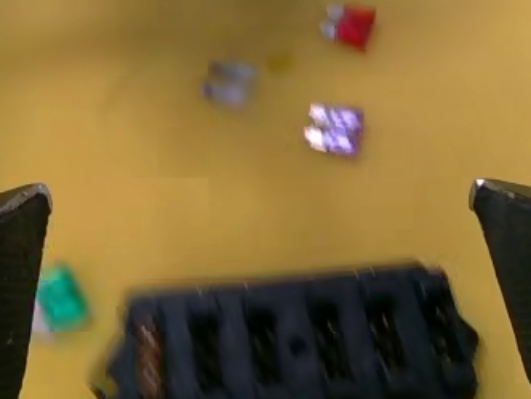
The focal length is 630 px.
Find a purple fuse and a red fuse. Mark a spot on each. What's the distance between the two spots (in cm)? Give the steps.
Purple fuse: pixel (338, 119), depth ≈ 22.5 cm
Red fuse: pixel (352, 23), depth ≈ 24.6 cm
Offset across the image ≈ 4.0 cm
Depth offset = 24.6 - 22.5 = 2.1 cm
Total distance = √(offset across the image² + depth offset²) = √(4.0² + 2.1²) = 4.5 cm
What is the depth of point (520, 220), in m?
0.090
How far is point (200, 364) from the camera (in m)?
0.164
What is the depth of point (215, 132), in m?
0.222
